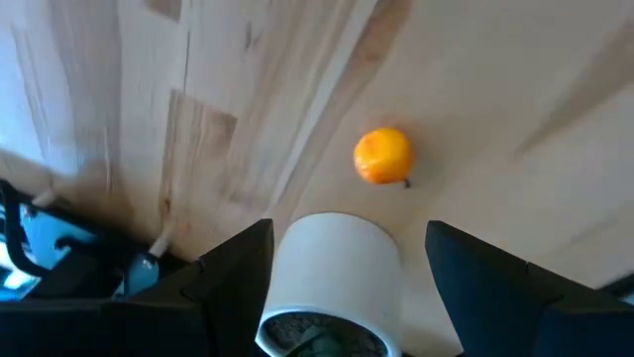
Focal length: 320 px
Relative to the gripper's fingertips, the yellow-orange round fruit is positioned 2.3 centimetres to the right, 1.4 centimetres up and 6.5 centimetres forward.
